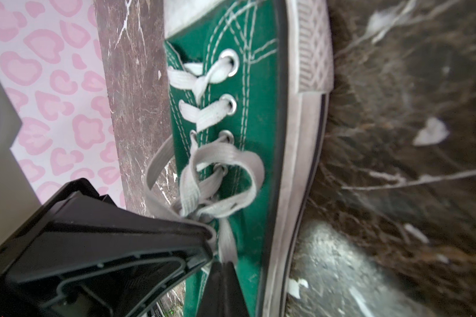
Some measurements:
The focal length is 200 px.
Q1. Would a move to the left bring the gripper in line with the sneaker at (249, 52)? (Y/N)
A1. N.

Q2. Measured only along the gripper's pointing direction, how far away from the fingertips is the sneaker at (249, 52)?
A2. 24 mm.

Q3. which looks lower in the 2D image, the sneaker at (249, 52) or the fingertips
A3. The fingertips.

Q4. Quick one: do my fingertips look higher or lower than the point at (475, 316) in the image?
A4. Higher.

